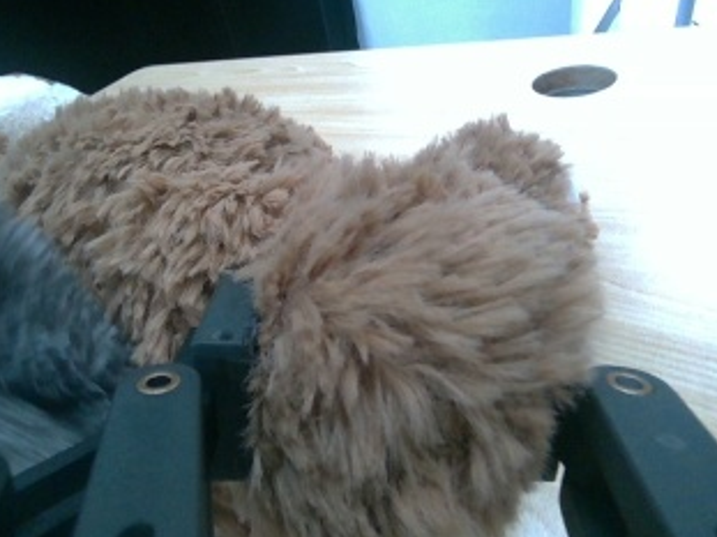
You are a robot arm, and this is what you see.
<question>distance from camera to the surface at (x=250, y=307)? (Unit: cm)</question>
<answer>8 cm.</answer>
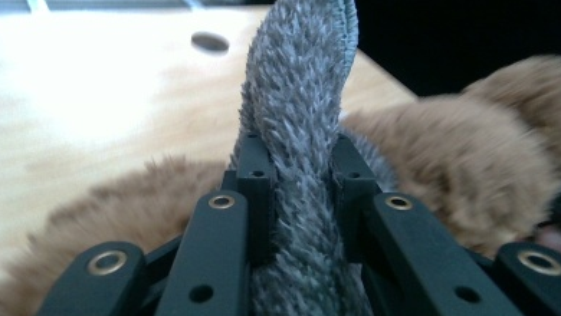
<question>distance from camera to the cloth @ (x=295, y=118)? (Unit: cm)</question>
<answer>9 cm.</answer>
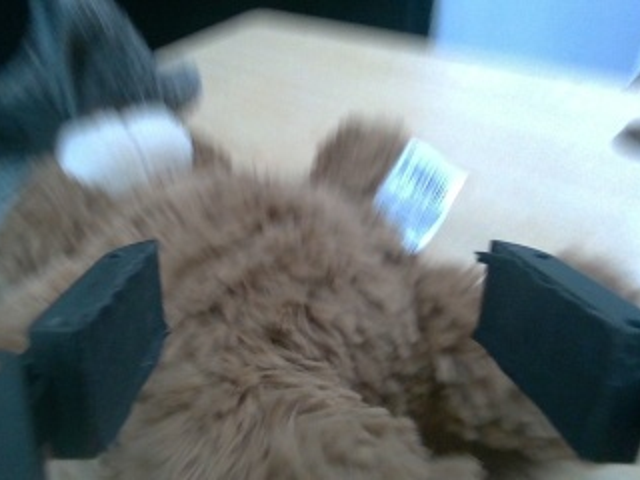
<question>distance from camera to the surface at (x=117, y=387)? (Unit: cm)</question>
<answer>7 cm.</answer>
